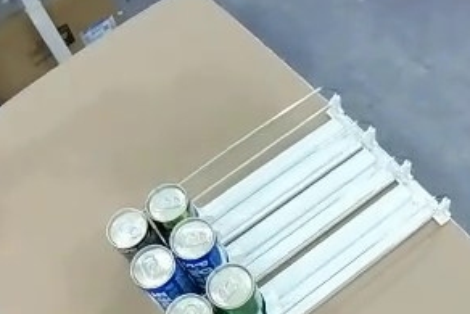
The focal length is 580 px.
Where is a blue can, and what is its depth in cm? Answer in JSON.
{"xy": [158, 274], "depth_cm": 62.1}
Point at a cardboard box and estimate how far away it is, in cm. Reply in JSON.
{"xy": [12, 57], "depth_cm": 193.8}
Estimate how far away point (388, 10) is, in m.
2.110
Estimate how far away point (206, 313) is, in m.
0.596
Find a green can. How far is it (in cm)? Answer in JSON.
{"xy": [234, 292], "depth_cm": 60.3}
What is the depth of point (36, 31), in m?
1.910
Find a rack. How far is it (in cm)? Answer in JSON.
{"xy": [330, 203], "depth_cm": 78.4}
